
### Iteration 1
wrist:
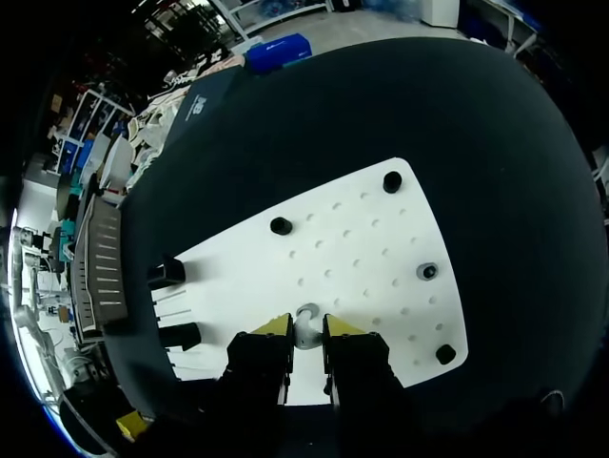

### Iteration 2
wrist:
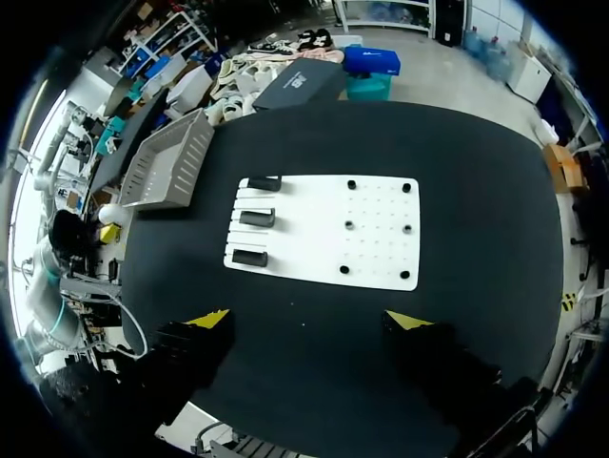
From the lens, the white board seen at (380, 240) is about 26 cm away.
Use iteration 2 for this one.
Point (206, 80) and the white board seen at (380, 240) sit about 186 cm from each other.
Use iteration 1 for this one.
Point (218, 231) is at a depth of 17 cm.
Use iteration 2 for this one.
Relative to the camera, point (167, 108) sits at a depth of 92 cm.
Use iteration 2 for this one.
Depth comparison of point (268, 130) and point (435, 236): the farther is point (268, 130).
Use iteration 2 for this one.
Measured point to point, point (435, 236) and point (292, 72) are 75 cm apart.
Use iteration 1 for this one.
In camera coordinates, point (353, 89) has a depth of 15 cm.
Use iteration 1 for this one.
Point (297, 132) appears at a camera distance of 16 cm.
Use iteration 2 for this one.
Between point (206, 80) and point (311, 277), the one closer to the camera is point (311, 277).
